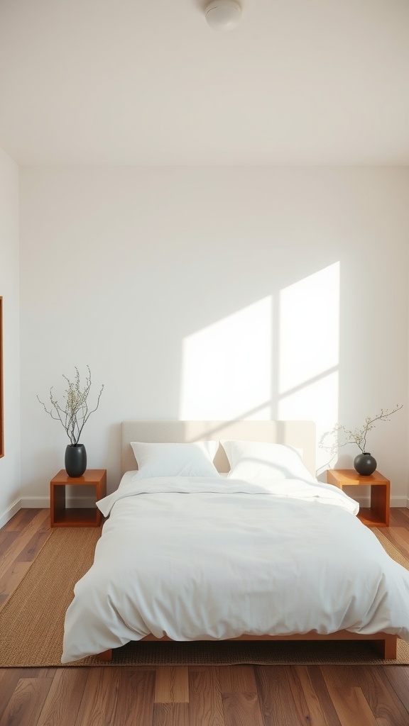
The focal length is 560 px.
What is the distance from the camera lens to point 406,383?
476 centimetres

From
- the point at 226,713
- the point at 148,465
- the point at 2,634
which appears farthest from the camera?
the point at 148,465

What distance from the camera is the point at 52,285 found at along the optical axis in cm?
469

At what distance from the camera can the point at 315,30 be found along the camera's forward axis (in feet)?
8.56

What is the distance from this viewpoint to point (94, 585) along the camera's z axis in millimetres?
2492

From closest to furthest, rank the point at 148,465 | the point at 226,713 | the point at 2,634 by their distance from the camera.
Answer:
the point at 226,713
the point at 2,634
the point at 148,465

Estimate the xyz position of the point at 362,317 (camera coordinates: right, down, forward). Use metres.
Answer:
(1.33, -0.38, 4.74)

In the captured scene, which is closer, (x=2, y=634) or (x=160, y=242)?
(x=2, y=634)

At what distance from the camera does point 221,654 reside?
2.62 meters

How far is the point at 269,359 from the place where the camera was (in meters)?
4.73

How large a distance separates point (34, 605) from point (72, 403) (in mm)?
1781

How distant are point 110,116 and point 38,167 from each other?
1.26m

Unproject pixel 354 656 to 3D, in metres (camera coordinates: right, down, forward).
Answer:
(0.70, 1.36, 2.61)

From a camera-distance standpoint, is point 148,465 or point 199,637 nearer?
point 199,637

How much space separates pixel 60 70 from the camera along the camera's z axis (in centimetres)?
302

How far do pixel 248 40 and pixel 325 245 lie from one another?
2238 millimetres

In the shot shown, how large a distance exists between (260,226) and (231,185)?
16.4 inches

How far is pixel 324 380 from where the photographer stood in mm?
4750

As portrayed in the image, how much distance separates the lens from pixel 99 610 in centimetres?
243

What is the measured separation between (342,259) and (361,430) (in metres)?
1.46

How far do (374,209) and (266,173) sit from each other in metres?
0.95

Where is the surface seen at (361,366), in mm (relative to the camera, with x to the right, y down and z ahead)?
(1328, 33, 4750)

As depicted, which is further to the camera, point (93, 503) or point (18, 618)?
point (93, 503)
